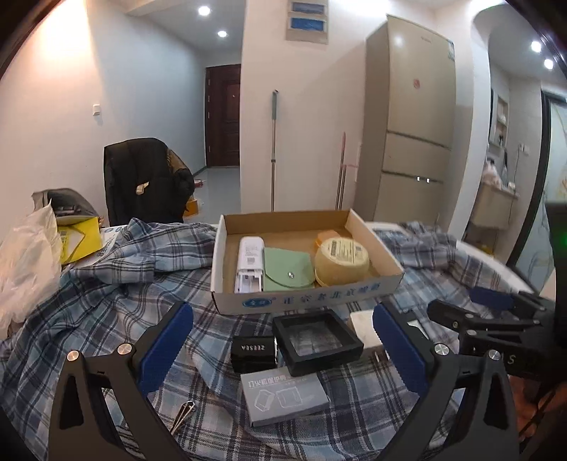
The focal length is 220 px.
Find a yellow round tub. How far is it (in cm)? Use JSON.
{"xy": [342, 261], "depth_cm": 25.5}
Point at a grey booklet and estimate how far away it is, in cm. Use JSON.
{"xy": [284, 399], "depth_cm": 13.7}
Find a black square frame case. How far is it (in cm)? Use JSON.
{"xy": [317, 340], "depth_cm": 20.9}
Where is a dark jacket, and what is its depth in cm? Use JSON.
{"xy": [145, 177], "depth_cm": 114.1}
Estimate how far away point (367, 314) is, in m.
0.217
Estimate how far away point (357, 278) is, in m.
0.253
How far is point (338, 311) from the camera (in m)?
0.250
